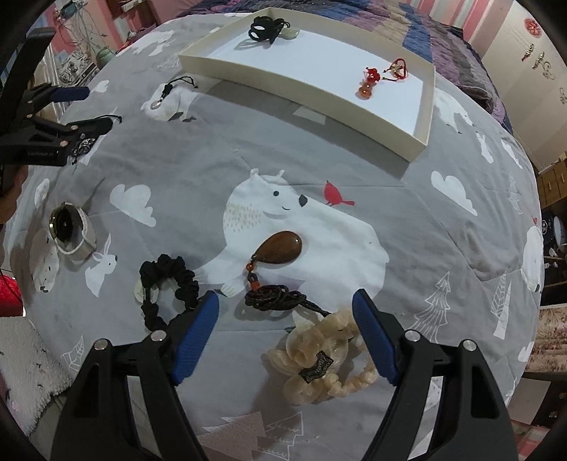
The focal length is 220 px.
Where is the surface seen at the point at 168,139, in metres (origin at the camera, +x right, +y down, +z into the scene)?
(-0.126, -0.102, 0.199)

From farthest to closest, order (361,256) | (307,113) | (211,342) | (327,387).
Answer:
1. (307,113)
2. (361,256)
3. (211,342)
4. (327,387)

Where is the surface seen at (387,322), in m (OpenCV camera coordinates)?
(0.046, 0.039, 0.083)

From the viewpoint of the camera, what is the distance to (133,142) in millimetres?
200

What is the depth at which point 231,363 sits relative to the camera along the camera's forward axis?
15.0 cm

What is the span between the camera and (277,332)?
0.16m

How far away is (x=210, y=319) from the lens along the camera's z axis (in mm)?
101

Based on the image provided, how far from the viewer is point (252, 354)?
0.15 m

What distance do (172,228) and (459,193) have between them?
30.9 centimetres

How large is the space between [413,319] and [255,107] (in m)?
0.27

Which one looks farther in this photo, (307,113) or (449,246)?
(307,113)

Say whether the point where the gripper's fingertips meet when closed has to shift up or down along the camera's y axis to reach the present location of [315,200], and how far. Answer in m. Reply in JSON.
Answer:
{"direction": "up", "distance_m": 0.064}

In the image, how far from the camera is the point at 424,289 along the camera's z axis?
6.62 inches

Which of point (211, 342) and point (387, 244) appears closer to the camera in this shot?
point (211, 342)

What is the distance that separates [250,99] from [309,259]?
18.7 centimetres

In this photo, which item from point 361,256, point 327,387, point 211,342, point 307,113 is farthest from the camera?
point 307,113

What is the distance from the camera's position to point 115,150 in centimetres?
19.7

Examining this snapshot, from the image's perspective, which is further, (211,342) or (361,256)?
(361,256)

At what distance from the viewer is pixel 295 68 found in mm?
231

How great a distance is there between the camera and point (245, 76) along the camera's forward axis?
204mm

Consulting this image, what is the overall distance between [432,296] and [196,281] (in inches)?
8.38

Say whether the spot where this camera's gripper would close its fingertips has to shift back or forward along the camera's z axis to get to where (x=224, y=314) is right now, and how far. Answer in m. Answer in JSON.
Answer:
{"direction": "forward", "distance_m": 0.031}

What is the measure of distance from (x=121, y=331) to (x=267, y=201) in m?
0.19

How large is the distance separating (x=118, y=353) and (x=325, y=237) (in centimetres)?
16.2

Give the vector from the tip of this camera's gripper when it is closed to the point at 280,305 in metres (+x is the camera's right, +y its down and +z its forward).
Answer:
(-0.004, 0.015, 0.021)

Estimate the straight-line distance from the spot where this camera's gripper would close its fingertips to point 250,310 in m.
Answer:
0.05

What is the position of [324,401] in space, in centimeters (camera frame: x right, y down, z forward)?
(3.4, 14.3, 14.2)
